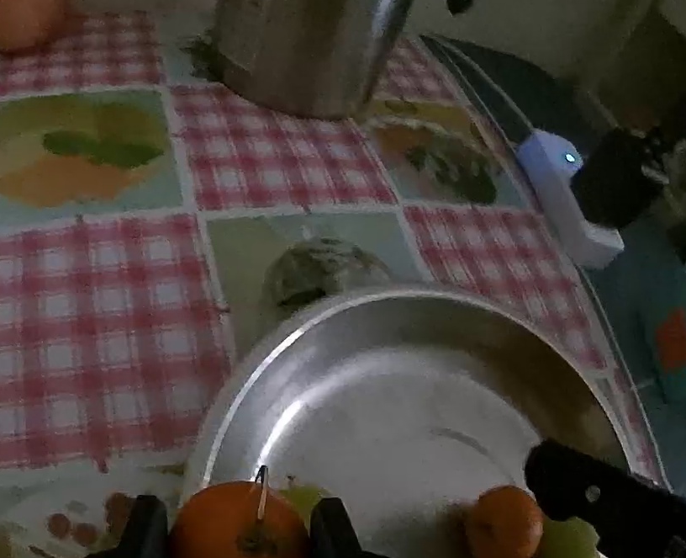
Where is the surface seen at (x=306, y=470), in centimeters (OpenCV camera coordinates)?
(-1.4, 8.0, 20.7)

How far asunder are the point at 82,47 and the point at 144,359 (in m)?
0.272

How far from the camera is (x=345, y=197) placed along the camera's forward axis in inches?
12.15

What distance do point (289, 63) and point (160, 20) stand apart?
15.1cm

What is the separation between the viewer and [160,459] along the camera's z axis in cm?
19.0

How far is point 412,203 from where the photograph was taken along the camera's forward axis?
0.327 meters

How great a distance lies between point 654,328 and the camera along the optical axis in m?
0.343

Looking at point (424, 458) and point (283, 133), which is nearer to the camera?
point (424, 458)

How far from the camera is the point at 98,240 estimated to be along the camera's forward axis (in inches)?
9.40

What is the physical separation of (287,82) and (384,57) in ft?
0.240

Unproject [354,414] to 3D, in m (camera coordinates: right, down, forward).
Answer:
(0.006, 0.061, 0.229)

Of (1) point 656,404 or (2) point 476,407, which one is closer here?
(2) point 476,407

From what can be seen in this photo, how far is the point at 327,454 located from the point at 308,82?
0.238 m

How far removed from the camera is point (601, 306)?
35.0 cm

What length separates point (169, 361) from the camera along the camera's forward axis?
215 millimetres

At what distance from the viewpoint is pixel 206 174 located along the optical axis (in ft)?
0.933

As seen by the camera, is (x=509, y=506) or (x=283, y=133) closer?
(x=509, y=506)
